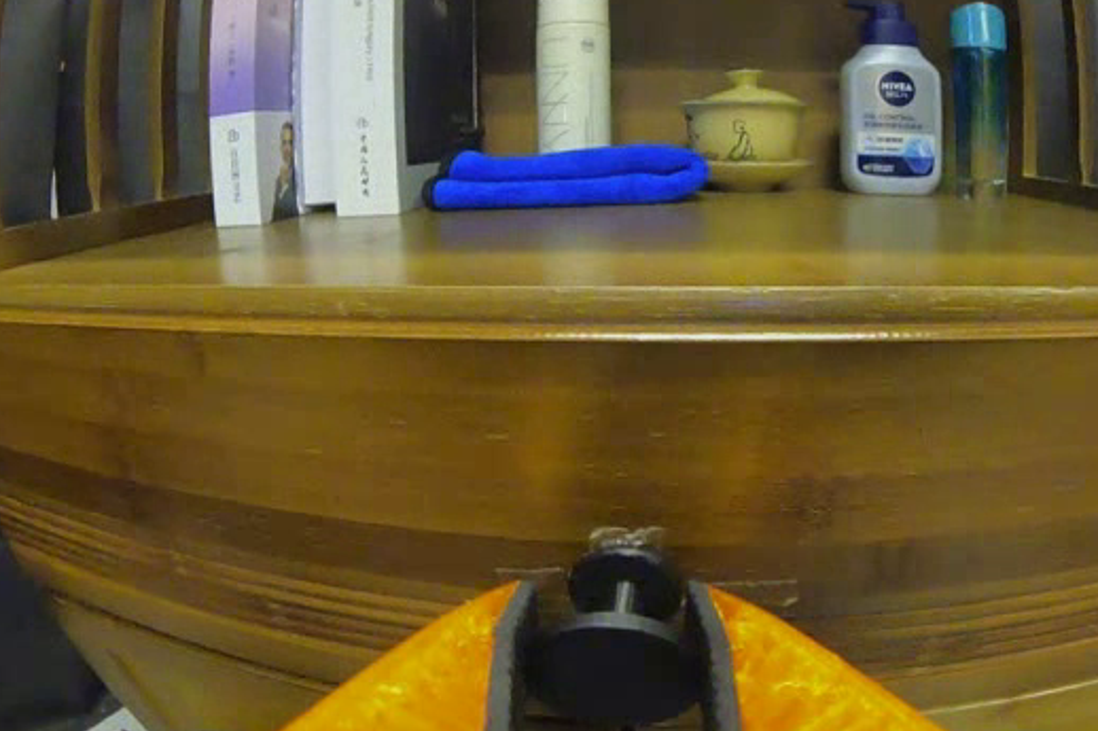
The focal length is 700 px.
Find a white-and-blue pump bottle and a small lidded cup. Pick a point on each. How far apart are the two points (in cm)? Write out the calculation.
White-and-blue pump bottle: at (893, 104), depth ≈ 37.8 cm
Small lidded cup: at (749, 130), depth ≈ 38.7 cm
Offset across the image ≈ 9.2 cm
Depth offset = 38.7 - 37.8 = 0.9 cm
Distance = √(offset across the image² + depth offset²) = √(9.2² + 0.9²) = 9.2 cm
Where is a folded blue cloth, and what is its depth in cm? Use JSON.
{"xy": [569, 176], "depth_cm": 33.4}
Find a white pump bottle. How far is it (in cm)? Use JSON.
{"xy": [573, 49], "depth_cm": 37.0}
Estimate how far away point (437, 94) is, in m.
0.373
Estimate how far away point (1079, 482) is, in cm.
14.1
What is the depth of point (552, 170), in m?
0.332
